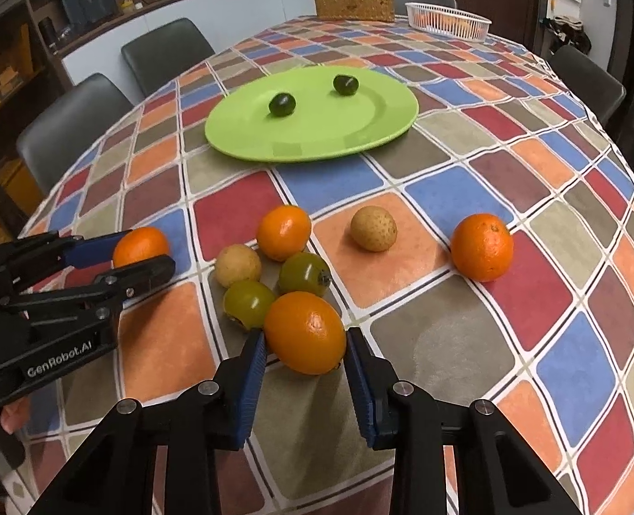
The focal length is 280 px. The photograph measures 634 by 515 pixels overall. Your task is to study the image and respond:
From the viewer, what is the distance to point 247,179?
0.22m

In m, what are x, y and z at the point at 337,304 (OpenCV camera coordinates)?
(0.011, 0.026, 0.154)

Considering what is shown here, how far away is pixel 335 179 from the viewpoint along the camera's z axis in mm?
210

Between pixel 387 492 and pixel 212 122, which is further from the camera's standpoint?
pixel 212 122

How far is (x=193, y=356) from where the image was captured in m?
0.14

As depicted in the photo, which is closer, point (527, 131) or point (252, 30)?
point (527, 131)

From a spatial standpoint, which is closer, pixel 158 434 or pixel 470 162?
pixel 158 434

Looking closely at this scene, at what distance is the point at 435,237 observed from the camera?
17.2 centimetres

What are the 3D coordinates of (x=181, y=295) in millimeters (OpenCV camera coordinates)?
(-88, 25, 167)

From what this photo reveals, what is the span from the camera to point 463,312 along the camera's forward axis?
0.14m

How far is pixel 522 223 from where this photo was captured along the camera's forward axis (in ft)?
0.56

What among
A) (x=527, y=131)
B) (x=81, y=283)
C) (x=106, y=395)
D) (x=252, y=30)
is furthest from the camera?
(x=252, y=30)

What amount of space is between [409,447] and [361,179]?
0.19 metres

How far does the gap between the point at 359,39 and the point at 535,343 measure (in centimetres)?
62.7

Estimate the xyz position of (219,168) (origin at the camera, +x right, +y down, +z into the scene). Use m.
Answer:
(-0.088, -0.082, 0.237)

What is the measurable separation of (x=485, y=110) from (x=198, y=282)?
1.183 ft

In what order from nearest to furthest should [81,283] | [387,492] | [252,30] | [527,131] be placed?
1. [387,492]
2. [81,283]
3. [527,131]
4. [252,30]

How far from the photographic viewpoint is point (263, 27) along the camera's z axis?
1.27m

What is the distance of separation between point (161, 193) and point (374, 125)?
0.674 feet

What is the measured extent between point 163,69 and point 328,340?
113.1 centimetres

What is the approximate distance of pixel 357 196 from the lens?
19.8cm

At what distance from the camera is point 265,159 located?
20.3 cm

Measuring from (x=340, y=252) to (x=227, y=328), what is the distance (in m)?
0.08
